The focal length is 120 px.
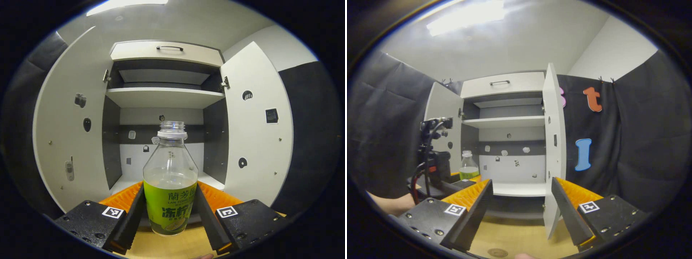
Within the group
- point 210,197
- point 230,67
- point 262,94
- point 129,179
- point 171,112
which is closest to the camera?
point 210,197

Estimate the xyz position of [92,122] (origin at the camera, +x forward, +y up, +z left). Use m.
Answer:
(0.260, 0.022, 0.219)

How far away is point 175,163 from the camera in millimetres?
105

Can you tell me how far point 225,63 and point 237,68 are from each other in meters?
0.09

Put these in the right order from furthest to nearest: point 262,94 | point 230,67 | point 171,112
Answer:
point 171,112
point 230,67
point 262,94

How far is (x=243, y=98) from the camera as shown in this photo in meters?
0.31

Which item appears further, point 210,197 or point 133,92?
point 133,92

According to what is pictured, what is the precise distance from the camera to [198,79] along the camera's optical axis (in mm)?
587

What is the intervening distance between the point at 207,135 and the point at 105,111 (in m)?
0.51

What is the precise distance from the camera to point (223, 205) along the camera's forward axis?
0.234ft

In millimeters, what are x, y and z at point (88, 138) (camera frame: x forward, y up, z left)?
(235, -25, 214)

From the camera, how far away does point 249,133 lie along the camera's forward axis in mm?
291

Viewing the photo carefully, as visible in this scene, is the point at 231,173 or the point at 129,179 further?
the point at 129,179

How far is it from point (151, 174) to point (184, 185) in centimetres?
3.3

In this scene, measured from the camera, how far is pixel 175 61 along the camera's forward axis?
391 millimetres

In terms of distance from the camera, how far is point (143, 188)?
11.5cm

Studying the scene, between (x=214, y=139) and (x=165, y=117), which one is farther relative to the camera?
(x=165, y=117)

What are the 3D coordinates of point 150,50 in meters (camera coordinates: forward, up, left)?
(0.362, 0.373, 0.086)

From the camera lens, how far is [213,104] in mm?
536

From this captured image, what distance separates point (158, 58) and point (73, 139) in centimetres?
42.3

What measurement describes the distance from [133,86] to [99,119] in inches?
15.88

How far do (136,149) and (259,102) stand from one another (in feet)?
1.93

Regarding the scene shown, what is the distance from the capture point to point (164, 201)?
90mm
